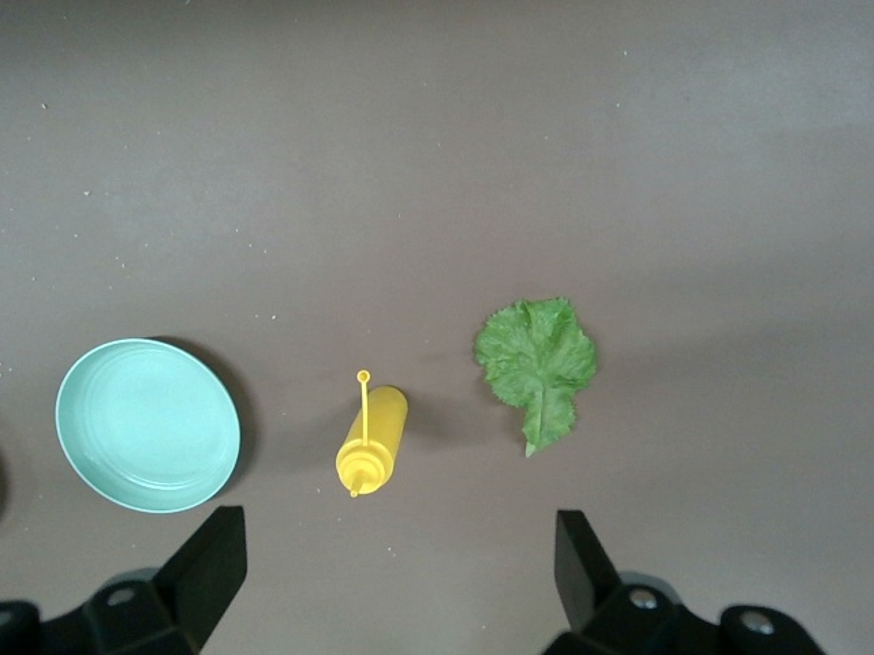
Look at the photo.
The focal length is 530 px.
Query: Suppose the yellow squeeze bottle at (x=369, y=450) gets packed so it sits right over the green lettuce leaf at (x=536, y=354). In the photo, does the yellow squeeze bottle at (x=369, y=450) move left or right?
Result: right
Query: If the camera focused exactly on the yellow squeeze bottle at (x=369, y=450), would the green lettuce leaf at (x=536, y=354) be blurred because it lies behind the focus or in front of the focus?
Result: behind the focus
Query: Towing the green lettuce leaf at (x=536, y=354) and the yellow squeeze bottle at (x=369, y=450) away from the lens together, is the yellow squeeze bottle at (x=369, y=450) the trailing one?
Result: yes
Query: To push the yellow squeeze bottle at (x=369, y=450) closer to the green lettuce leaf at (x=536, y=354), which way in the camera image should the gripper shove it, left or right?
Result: right
